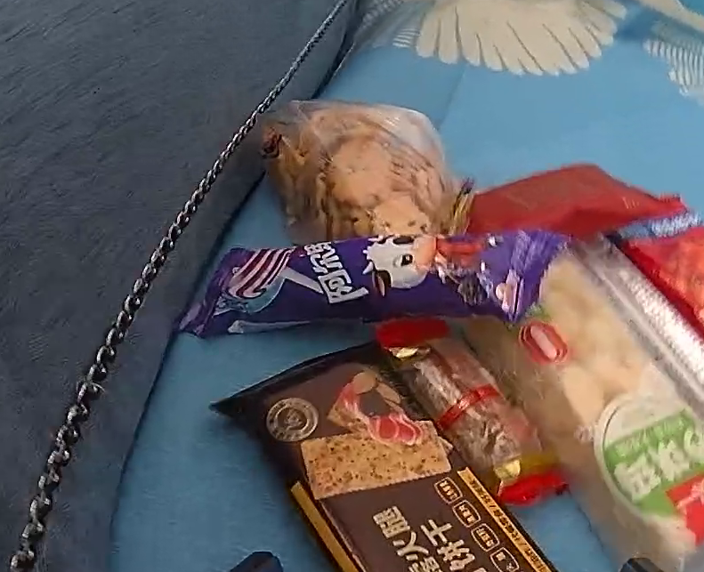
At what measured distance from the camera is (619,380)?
17.7cm

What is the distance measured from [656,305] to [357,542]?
145 millimetres

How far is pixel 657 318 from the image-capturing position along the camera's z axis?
220 millimetres

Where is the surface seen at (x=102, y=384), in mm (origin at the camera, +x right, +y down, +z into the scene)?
(-62, 22, 154)

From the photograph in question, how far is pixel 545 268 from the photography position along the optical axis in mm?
180

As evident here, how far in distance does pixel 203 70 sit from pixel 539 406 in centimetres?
13.7

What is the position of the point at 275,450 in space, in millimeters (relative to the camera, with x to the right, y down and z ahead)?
(-20, 42, 168)

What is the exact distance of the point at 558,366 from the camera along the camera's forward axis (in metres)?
0.180

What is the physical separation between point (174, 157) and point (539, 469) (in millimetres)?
134

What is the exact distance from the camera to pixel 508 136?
0.314 meters

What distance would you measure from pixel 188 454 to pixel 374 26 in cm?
30.9

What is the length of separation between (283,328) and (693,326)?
0.497ft

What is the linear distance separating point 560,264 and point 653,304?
45 millimetres

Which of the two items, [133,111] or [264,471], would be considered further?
[264,471]

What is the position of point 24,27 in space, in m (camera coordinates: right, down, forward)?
(-0.061, -0.050, 0.106)

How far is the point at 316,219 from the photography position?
0.774ft

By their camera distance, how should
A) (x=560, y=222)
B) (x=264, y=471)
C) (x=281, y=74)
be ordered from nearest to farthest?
(x=264, y=471) < (x=560, y=222) < (x=281, y=74)

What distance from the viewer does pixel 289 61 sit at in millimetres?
272

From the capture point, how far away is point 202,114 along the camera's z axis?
19.3 centimetres

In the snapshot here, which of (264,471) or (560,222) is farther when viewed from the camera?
(560,222)

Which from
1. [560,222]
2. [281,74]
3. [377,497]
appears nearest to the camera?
[377,497]

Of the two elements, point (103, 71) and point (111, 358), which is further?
point (111, 358)

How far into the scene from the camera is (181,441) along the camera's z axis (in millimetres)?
184
